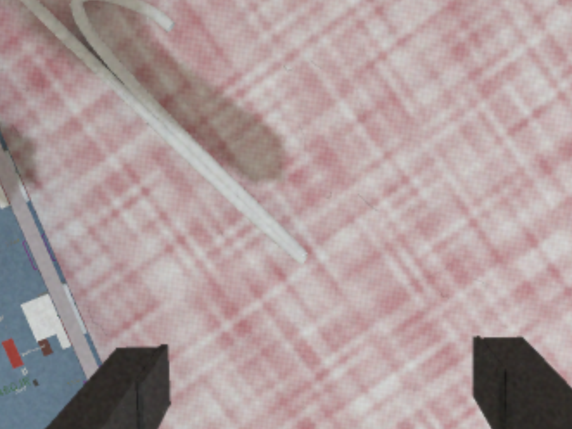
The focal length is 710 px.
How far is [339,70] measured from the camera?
24.8 cm

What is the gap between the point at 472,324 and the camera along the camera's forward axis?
0.255 m

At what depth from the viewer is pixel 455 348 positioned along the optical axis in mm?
257

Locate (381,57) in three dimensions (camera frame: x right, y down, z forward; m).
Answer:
(0.034, -0.055, 0.246)

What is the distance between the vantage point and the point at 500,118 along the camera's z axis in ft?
0.806

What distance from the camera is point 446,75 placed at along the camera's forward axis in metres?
0.245

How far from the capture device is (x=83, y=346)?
0.261m

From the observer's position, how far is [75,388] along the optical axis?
251mm

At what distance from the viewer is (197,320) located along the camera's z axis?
0.262 m

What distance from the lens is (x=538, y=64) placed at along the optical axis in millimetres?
243
